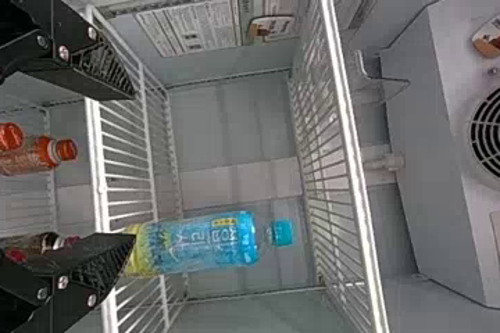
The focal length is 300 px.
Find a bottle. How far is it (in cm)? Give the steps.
Location: (210, 242)
Opposite edges: (205, 217), (211, 268)
Size in pixels = sqrt((211 - 205)**2 + (268 - 217)**2) = 51 px
Real size ~ 5.9 cm
Distance from the camera = focal length * real size / size in pixels = 300 * 5.9 / 51 = 34.7 cm
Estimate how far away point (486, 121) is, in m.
0.416
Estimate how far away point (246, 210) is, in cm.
66.6
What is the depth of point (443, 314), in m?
0.433
